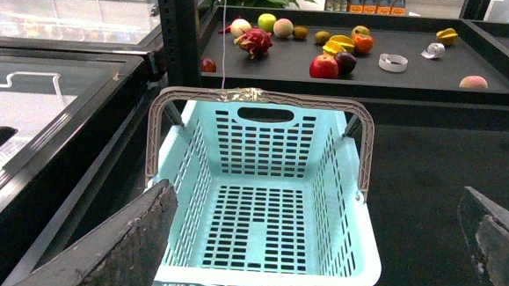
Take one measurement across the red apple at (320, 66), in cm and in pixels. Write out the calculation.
True size: about 9.5 cm
Opposite edges: (309, 66), (338, 66)
Apparent size = 338 - 309 = 29 px
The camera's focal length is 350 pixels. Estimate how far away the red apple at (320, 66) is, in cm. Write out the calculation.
Distance = focal length * true size / apparent size = 350 * 9.5 / 29 = 114.7 cm
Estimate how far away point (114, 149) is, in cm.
72.0
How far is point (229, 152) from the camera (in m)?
0.72
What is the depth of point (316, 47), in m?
1.48
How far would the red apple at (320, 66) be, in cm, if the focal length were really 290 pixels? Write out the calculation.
Distance = focal length * true size / apparent size = 290 * 9.5 / 29 = 95.0 cm
